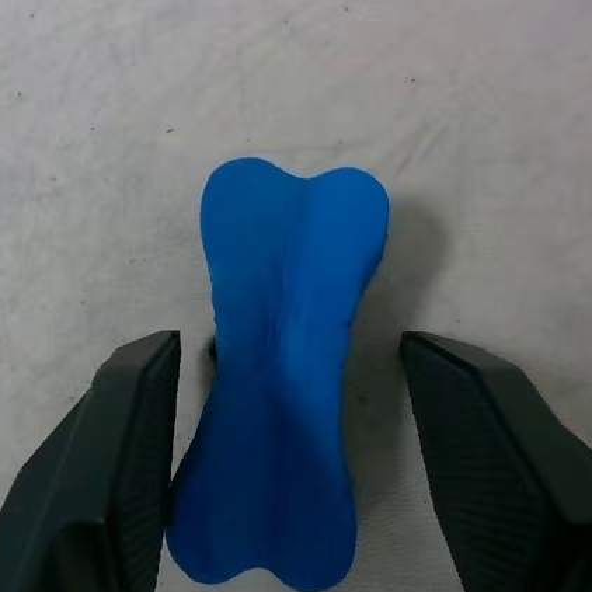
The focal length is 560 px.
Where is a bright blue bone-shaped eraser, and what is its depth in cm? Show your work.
Position in the image: (293, 244)
Opposite edges: (258, 565), (297, 177)
Apparent size = √((297 − 258)² + (565 − 177)²) = 390 px
Real size ≈ 6.5 cm
Distance from the camera = focal length × real size / apparent size = 560 × 6.5 / 390 = 9.3 cm
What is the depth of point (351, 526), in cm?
8.3
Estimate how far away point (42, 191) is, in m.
0.134
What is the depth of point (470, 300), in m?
0.104
